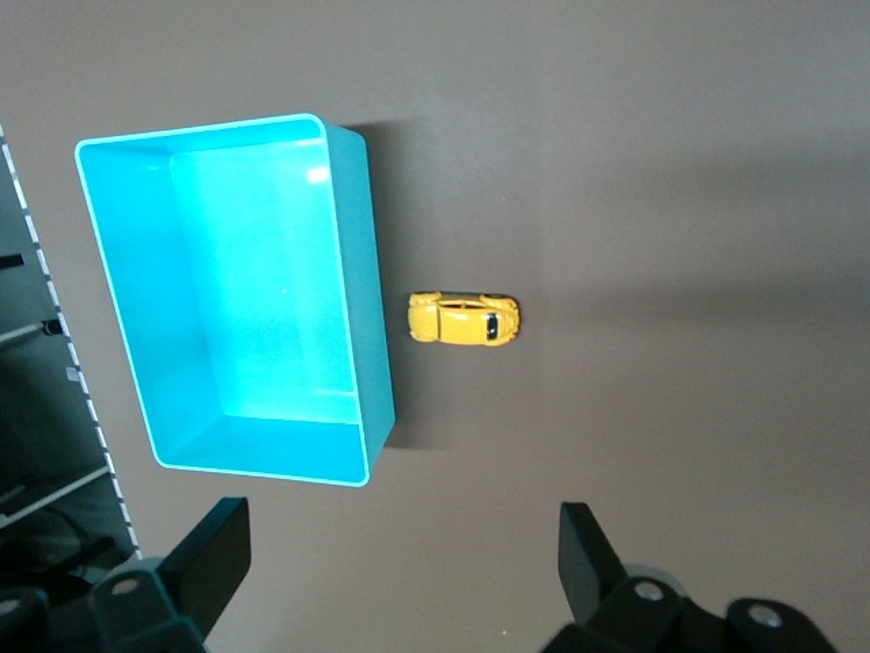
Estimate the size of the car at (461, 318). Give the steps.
Real size ≈ 10.6 cm
Edges: (409, 316), (520, 322)
Apparent size = √((520 − 409)² + (322 − 316)²) = 111 px
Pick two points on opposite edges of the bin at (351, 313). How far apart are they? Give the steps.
Real size ≈ 25.2 cm
Edges: (118, 324), (380, 294)
Apparent size = √((380 − 118)² + (324 − 294)²) = 264 px
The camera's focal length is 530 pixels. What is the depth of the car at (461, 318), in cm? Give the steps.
Distance from the camera = focal length × real size ÷ apparent size = 530 × 10.6 ÷ 111 = 50.6 cm
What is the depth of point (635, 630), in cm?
9.3
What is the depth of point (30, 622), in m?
0.10
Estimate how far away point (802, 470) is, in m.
0.48
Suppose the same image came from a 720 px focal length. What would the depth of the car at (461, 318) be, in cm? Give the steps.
Distance from the camera = focal length × real size ÷ apparent size = 720 × 10.6 ÷ 111 = 68.8 cm
